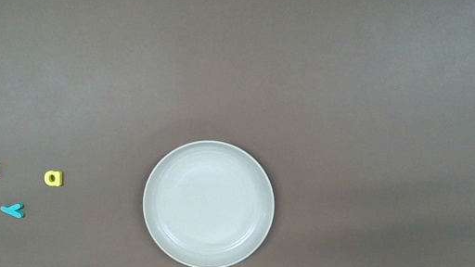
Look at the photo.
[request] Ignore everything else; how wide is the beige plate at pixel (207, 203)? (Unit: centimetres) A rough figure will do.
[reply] 20 cm
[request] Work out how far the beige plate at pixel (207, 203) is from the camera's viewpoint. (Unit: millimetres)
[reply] 564 mm
